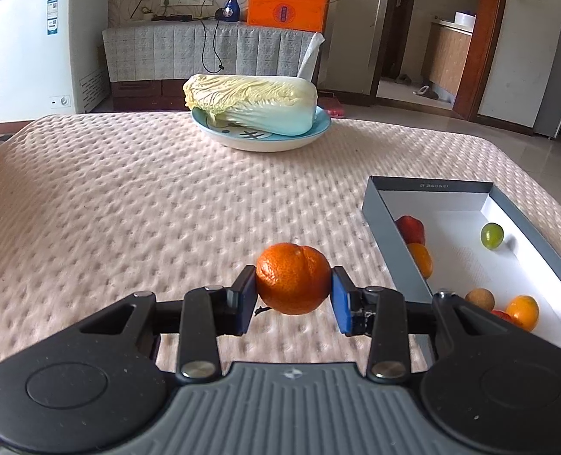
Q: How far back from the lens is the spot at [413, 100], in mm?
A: 2466
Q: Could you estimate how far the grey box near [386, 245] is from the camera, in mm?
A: 266
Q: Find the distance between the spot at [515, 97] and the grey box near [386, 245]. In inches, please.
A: 115.4
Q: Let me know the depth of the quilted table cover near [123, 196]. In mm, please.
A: 311
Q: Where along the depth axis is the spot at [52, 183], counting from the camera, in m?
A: 0.311
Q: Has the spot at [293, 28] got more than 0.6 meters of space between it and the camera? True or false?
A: true
